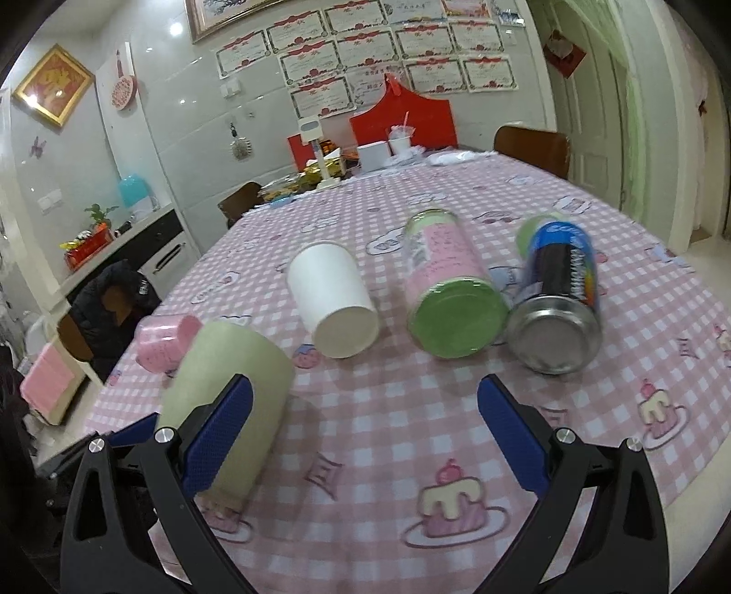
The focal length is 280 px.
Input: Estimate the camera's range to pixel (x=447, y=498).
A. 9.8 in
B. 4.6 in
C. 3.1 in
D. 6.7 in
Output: B.
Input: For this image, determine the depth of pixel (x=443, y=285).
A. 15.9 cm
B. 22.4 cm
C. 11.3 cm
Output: A.
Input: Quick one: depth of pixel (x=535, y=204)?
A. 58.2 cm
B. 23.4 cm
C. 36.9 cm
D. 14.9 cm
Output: C.
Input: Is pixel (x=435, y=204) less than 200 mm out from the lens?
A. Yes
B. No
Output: B.
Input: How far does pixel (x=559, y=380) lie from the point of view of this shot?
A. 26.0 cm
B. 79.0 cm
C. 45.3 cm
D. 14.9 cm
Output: D.
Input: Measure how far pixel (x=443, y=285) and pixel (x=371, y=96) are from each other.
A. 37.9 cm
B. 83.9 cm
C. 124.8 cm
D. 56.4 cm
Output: C.
